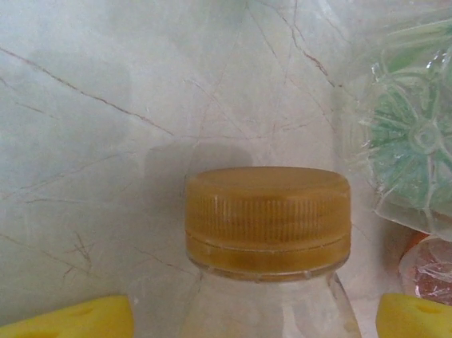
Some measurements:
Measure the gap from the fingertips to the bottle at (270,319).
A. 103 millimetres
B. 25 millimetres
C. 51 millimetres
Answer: B. 25 millimetres
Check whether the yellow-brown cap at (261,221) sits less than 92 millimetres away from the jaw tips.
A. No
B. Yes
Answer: B. Yes
